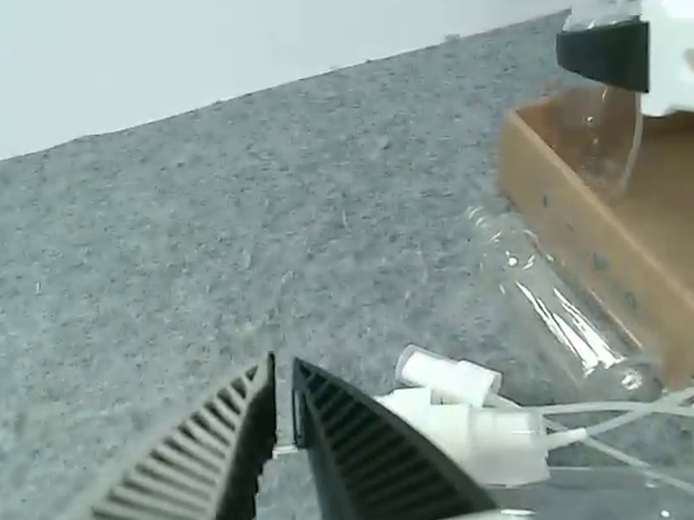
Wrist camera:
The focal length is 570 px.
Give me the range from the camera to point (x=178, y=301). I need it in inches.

About 14 inches.

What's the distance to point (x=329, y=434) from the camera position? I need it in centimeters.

About 11 centimeters.

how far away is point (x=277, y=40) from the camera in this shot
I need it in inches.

About 21 inches.

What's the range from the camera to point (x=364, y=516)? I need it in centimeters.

About 8 centimeters.

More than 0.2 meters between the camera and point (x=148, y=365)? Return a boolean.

True

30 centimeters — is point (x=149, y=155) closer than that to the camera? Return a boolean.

False

